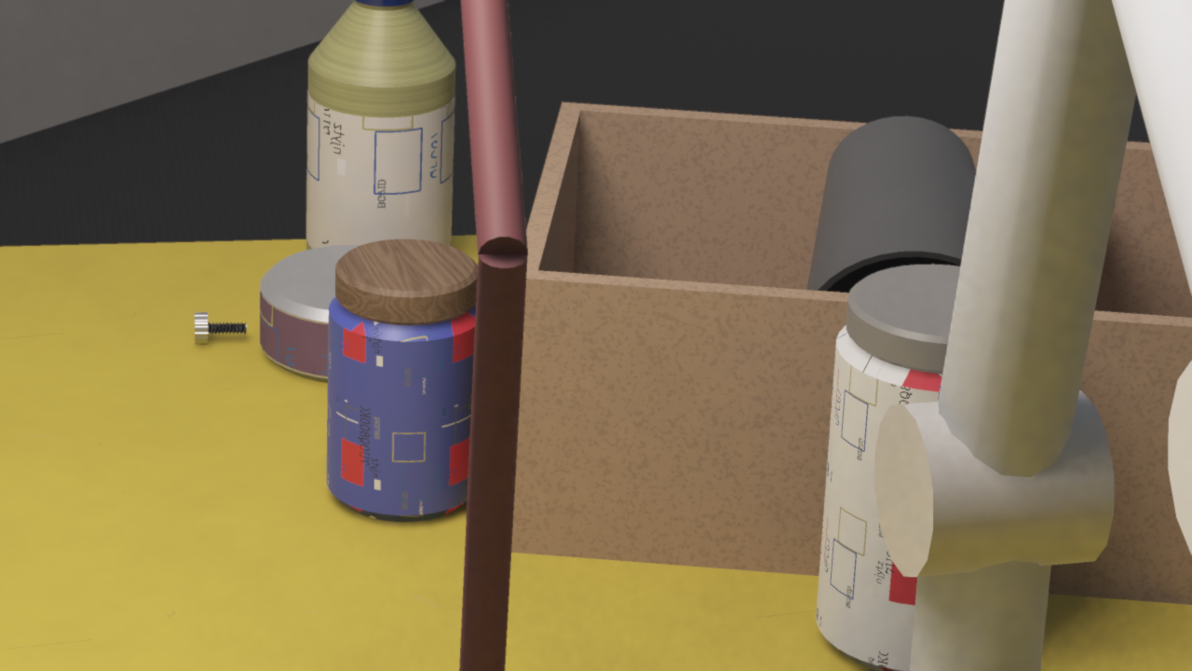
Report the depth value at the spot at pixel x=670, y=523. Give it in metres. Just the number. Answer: 1.50
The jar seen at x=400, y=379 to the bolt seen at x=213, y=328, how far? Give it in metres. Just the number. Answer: 0.21
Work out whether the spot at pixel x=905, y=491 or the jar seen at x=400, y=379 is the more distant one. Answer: jar seen at x=400, y=379
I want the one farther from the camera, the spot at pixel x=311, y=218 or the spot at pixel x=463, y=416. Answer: spot at pixel x=311, y=218
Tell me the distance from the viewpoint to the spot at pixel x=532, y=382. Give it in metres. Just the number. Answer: 1.48
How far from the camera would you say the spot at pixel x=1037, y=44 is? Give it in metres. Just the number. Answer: 1.15
